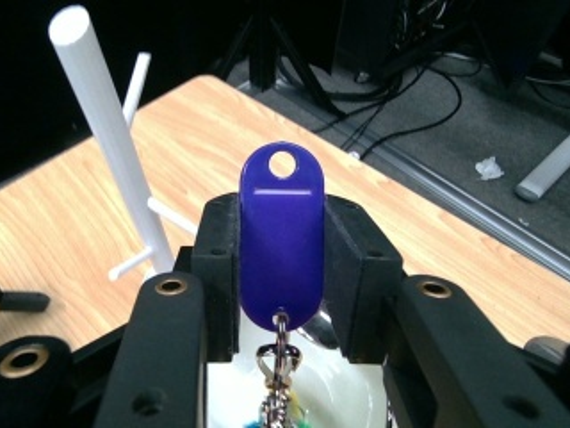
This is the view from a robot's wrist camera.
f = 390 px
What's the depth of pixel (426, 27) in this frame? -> Around 162.6 cm.
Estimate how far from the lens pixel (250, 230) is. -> Around 10.7 cm.
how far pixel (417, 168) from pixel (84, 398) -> Around 138.1 cm.
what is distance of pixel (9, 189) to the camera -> Around 44.2 cm.
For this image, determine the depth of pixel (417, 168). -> Around 134.4 cm.
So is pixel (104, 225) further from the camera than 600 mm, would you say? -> No.
